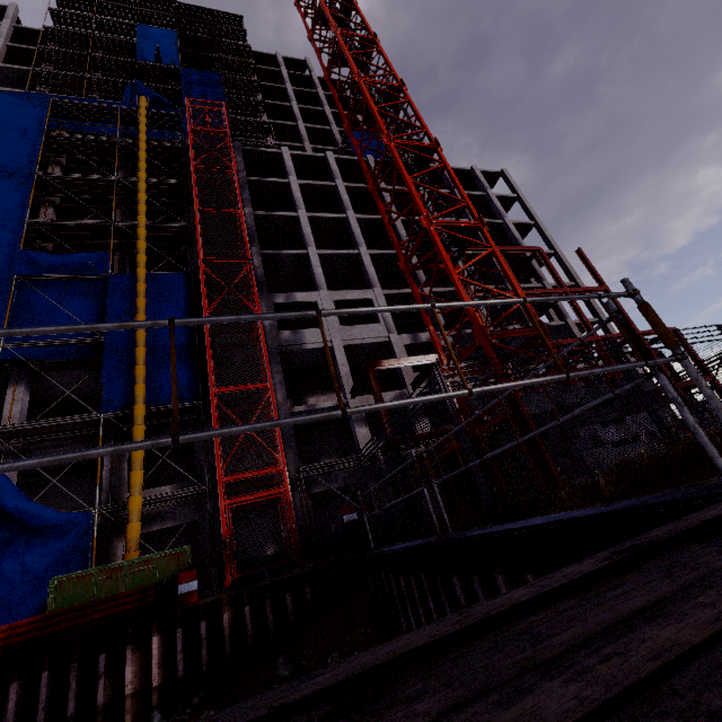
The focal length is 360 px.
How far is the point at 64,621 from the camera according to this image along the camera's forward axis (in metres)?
8.06

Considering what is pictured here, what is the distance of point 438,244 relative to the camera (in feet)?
41.6

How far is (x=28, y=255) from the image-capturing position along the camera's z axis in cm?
1848

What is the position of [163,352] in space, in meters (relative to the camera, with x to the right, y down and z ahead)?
(-9.76, -0.42, 17.80)

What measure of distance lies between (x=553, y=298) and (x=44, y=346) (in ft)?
71.7

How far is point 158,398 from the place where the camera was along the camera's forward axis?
656 inches

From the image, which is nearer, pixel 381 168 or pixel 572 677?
pixel 572 677

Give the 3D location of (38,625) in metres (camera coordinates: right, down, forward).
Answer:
(-7.07, 5.81, 7.93)

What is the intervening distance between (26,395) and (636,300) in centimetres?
2326

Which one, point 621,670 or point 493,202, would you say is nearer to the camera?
point 621,670

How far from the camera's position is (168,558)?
11883mm

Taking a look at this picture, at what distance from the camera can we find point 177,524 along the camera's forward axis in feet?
52.7

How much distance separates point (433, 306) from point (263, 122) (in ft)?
143

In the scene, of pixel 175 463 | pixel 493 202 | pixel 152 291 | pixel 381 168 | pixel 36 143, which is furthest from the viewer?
pixel 493 202

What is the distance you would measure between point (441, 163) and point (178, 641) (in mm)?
18385

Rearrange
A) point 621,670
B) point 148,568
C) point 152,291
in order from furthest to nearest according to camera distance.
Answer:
point 152,291, point 148,568, point 621,670

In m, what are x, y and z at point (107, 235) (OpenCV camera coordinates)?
(-15.17, -7.53, 21.62)

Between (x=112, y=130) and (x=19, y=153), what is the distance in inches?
442

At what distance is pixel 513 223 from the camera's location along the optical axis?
35.6 m

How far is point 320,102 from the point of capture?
45219 millimetres

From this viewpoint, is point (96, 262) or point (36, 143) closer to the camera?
point (96, 262)

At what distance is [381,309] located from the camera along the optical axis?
5.89 ft

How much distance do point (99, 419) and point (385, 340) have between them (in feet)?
52.8
